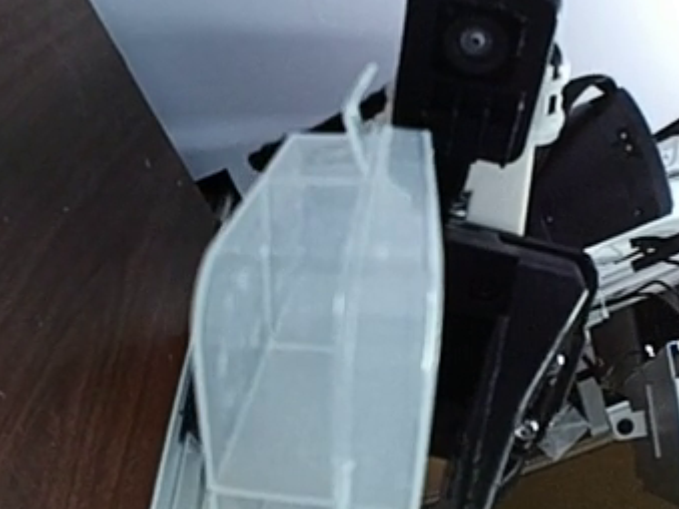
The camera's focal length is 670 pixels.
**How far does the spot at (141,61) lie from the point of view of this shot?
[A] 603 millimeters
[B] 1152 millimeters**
A

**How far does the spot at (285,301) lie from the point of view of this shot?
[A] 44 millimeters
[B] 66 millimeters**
B

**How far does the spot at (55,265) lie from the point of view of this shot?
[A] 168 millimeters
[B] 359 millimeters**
B

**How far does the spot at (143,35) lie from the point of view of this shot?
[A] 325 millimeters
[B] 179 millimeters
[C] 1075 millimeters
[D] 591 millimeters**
D

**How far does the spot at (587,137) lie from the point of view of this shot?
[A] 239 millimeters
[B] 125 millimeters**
A

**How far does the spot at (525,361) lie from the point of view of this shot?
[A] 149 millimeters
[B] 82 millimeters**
A

